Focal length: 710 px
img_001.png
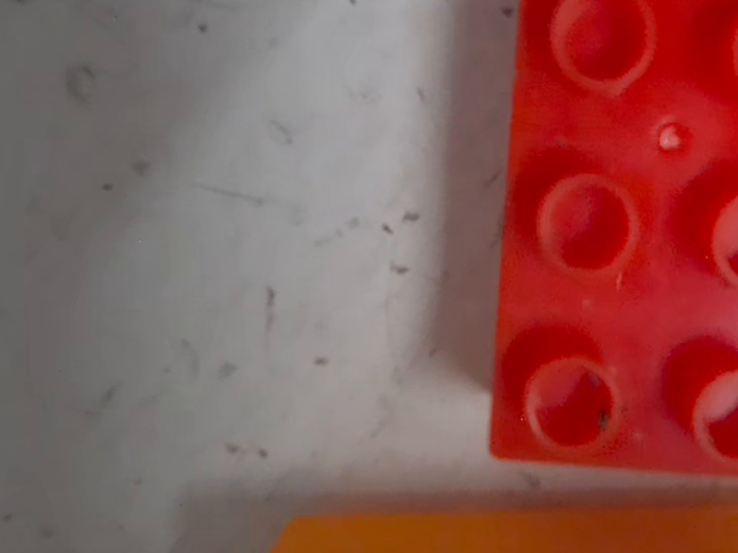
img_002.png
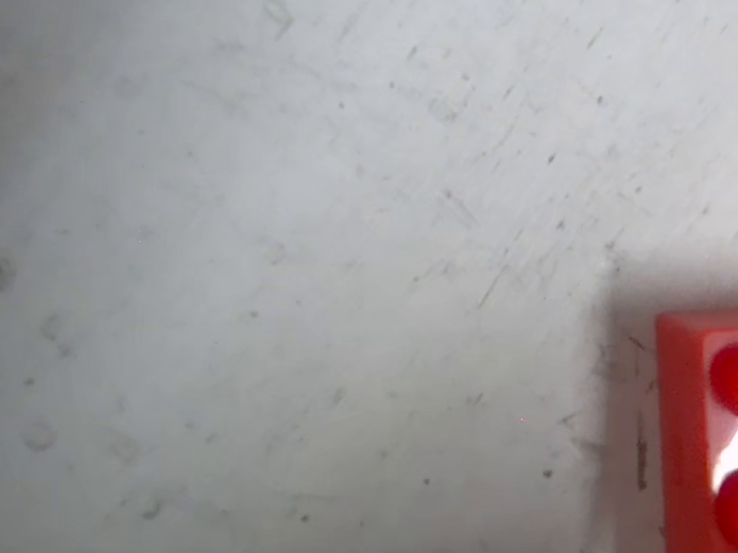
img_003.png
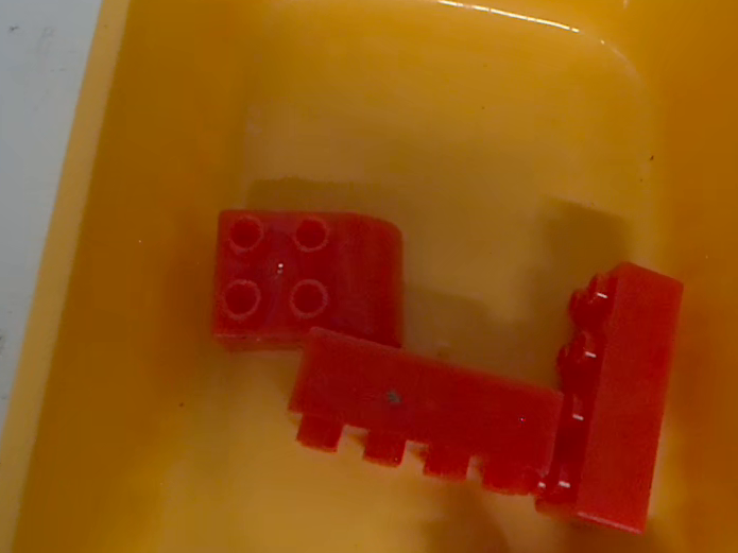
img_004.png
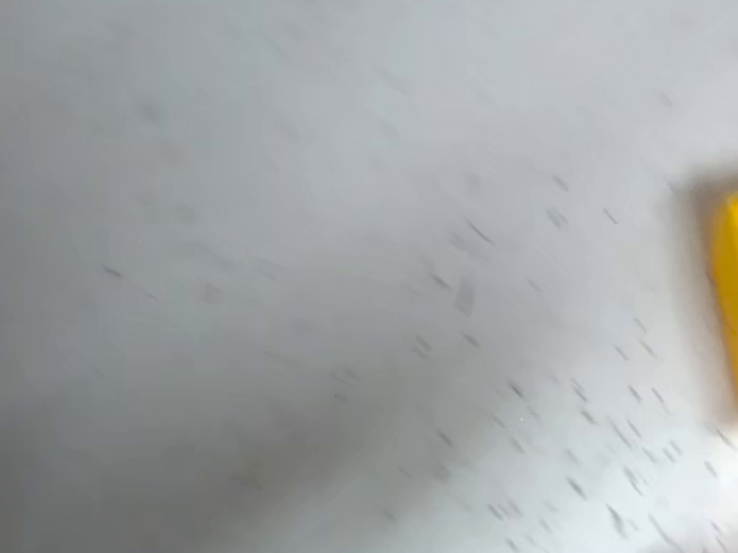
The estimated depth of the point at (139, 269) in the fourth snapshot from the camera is 8.1 inches.
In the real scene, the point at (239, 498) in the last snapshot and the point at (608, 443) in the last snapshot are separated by 3.8 inches, point to point.
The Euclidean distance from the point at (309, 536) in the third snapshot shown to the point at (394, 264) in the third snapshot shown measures 2.8 inches.
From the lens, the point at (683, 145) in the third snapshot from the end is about 4.1 inches away.
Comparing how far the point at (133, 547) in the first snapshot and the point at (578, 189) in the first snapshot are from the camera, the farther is the point at (133, 547) in the first snapshot.
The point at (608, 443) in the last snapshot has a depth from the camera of 7.4 inches.
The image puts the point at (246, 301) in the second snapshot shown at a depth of 4.4 inches.
